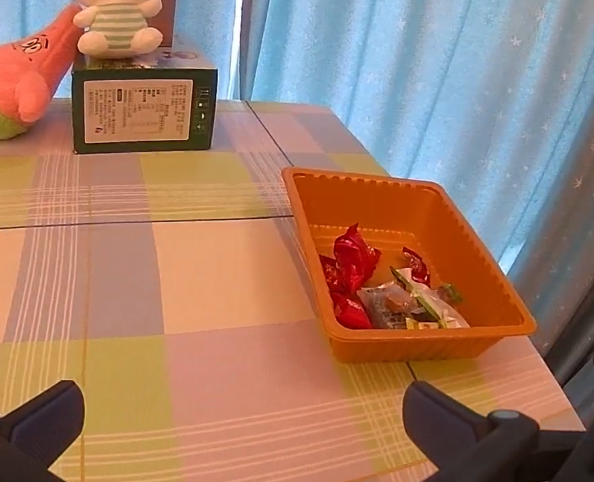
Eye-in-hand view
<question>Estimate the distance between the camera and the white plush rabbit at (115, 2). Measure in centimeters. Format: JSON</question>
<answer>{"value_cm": 58}</answer>
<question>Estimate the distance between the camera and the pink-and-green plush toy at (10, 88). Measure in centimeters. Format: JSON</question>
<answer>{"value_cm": 60}</answer>
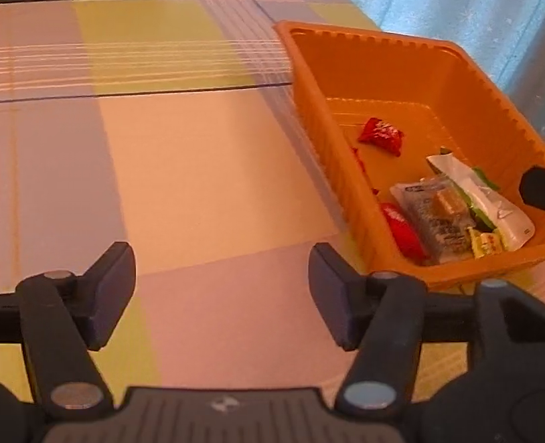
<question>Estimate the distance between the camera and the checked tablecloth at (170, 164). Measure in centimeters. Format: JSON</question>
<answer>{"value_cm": 36}</answer>
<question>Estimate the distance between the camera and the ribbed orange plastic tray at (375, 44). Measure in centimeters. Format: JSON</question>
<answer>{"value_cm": 45}</answer>
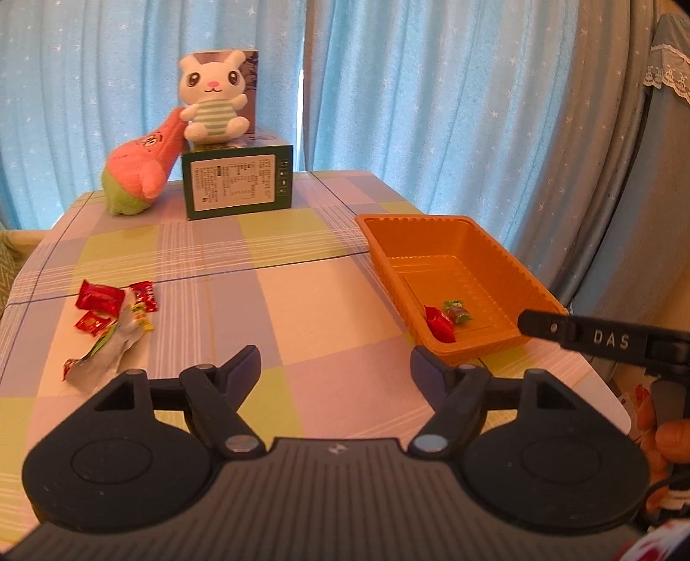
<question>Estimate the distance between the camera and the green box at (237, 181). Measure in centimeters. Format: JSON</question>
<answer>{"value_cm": 55}</answer>
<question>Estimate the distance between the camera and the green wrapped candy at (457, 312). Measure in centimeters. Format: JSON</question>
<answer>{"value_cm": 39}</answer>
